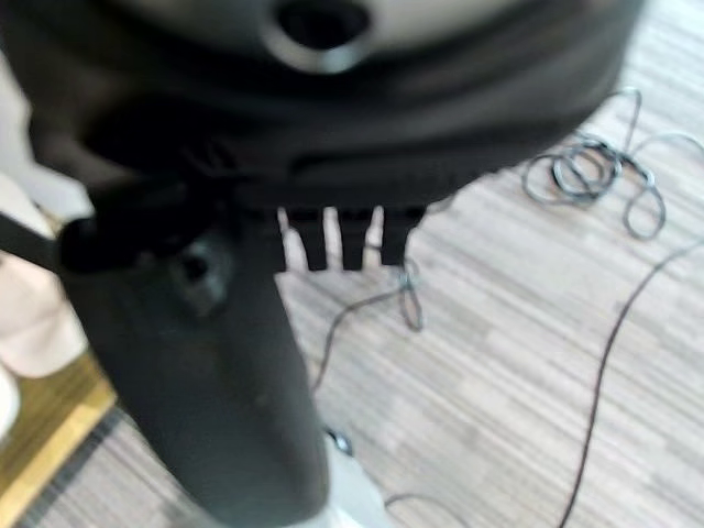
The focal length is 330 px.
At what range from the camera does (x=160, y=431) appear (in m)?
0.082

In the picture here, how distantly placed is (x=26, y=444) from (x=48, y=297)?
0.985ft

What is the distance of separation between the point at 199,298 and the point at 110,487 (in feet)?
2.108

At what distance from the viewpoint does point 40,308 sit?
300mm

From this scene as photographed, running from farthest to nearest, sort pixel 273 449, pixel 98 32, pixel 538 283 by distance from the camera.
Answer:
pixel 538 283 > pixel 273 449 > pixel 98 32

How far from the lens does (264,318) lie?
3.37 inches

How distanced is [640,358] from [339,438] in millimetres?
510

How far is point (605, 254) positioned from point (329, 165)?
2.349 feet

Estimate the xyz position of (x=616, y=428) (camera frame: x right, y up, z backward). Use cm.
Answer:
(41.0, -23.8, -51.1)

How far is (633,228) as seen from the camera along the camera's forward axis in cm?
62.0

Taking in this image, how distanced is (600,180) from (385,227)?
753mm

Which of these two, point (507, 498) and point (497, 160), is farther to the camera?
point (507, 498)

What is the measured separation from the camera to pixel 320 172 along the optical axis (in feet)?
0.209

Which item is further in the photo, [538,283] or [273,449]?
[538,283]

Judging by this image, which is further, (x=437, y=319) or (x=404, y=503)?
(x=437, y=319)

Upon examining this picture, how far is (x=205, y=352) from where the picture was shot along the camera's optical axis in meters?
0.074

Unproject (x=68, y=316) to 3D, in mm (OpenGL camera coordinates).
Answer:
(-255, -37, -298)

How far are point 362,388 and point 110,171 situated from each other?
0.524 meters

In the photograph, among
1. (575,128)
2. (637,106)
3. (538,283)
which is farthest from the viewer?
(637,106)

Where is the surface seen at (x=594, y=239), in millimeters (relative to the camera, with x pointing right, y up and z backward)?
(450, 66, -616)

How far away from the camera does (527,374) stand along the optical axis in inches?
21.28

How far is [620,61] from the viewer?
5.6 centimetres

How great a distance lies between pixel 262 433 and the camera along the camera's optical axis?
0.092m
